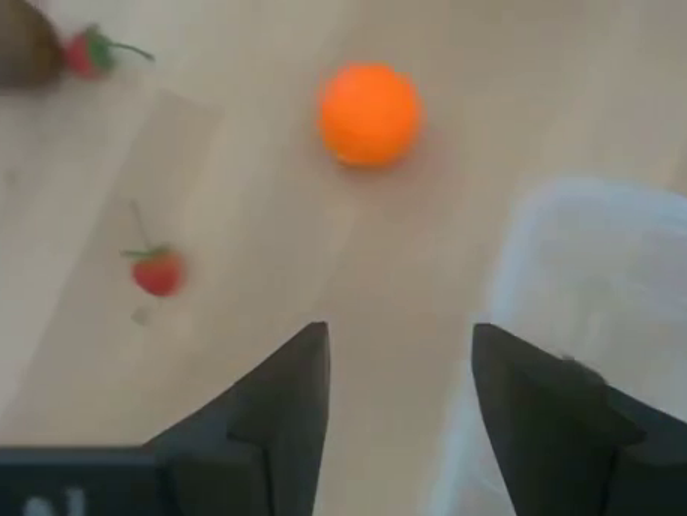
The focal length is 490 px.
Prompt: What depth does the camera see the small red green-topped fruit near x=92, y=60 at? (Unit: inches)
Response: ~11.2 in.

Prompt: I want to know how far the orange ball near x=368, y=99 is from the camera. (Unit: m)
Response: ~0.236 m.

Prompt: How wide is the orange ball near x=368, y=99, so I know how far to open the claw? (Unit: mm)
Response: ~50 mm.

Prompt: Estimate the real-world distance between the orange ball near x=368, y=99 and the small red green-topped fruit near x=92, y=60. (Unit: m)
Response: ~0.171 m.

